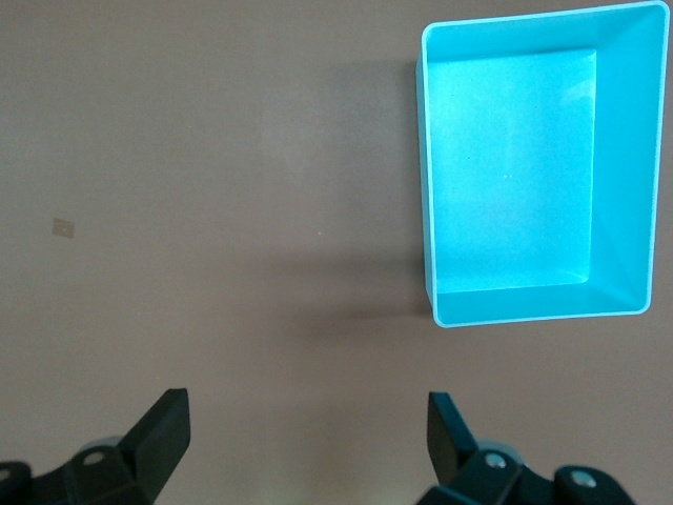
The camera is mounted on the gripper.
which one closer to camera, pixel 647,312 or the box at pixel 619,159? the box at pixel 619,159
I want to know how far the box at pixel 619,159 is from pixel 446,63. I need it in centimeters. around 23.3 centimetres
Distance, pixel 472,128 to pixel 647,312, in centimeters? around 34.6 centimetres
Is pixel 207,297 out past 100 centimetres from the camera? no
What is the depth value of pixel 154,327, in centimeters? around 56.5 centimetres
How far back from the lens is pixel 446,63, in centimeters? around 49.9 centimetres
What is the distance between the camera and pixel 136,127, in centimeters? around 51.9 centimetres
